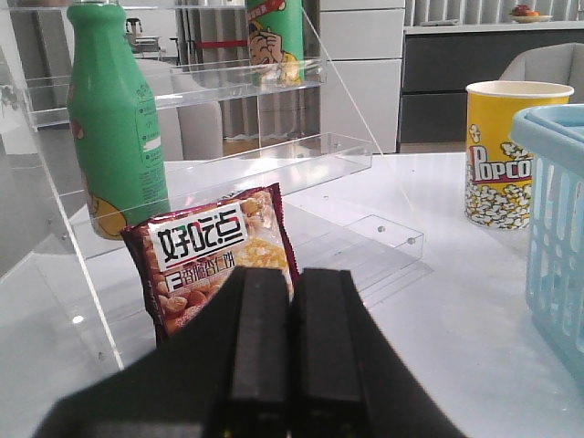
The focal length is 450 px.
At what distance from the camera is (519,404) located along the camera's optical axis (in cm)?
32.5

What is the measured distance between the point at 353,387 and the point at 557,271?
34.6cm

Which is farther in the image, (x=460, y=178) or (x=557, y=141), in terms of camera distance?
(x=460, y=178)

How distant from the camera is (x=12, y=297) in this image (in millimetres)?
482

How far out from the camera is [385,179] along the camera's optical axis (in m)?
0.788

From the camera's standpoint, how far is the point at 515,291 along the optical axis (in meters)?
0.457

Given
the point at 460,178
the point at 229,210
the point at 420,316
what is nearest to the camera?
the point at 229,210

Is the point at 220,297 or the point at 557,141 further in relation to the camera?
the point at 557,141

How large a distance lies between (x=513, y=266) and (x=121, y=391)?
0.515 metres

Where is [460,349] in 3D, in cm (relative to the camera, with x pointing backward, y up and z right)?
(-38.1, -12.8, 14.2)

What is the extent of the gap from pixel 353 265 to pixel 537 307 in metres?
0.190

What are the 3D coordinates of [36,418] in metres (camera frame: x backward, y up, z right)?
(-0.327, -0.160, -0.187)

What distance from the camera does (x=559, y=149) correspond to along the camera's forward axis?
0.981 feet

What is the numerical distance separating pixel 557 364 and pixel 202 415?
15.28 inches

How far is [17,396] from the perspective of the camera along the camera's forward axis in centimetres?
34.8

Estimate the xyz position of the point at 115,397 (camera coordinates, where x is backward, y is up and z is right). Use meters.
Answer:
(-0.062, -0.027, -0.024)

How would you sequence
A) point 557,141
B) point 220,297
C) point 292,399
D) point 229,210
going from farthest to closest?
1. point 229,210
2. point 557,141
3. point 220,297
4. point 292,399

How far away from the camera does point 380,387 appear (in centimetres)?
7.2

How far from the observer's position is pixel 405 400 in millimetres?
70

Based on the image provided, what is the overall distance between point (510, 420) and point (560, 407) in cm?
4.1

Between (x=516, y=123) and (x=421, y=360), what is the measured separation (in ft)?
0.677

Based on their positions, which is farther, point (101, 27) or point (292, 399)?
point (101, 27)

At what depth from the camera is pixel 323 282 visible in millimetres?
104
